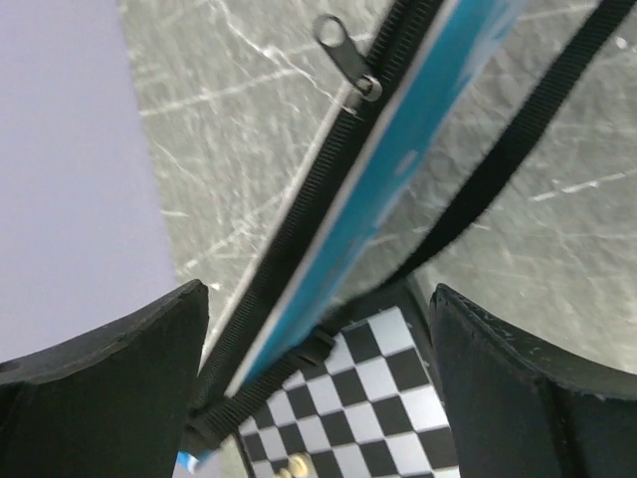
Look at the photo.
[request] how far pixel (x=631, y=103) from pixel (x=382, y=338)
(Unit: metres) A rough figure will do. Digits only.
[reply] 0.26
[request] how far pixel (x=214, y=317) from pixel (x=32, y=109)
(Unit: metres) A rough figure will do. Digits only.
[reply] 0.34
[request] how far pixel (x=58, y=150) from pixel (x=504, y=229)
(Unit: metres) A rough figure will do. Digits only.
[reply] 0.54
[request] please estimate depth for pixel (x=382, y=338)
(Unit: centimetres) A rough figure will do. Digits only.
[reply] 39
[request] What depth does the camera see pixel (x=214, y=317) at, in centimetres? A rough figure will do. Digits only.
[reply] 58
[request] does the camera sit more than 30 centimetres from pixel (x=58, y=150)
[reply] yes
